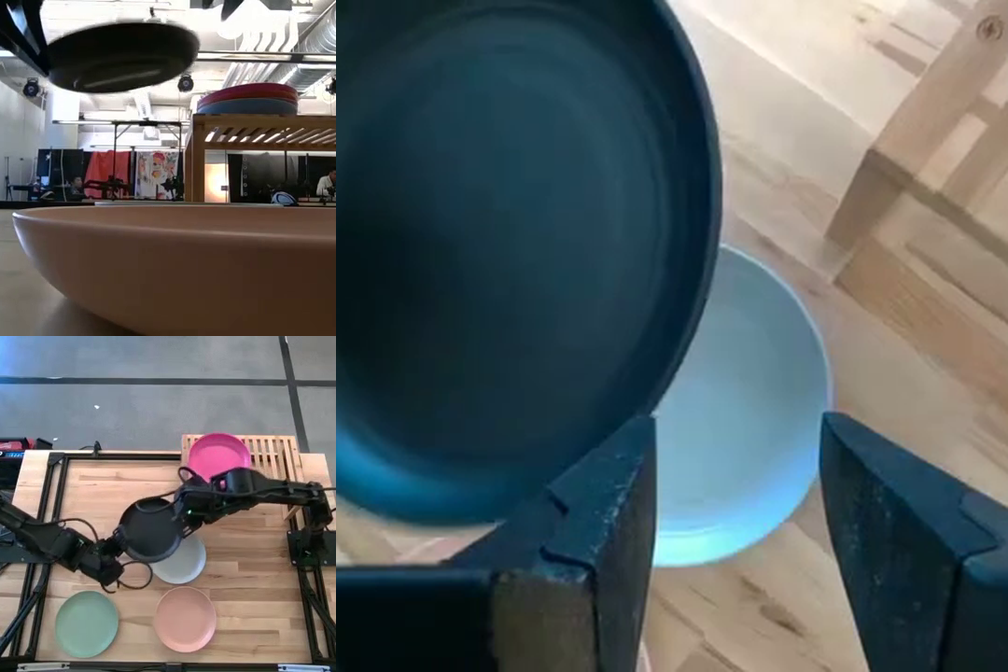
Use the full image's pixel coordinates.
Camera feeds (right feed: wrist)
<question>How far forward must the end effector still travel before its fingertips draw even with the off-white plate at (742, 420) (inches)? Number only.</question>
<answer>9.5</answer>
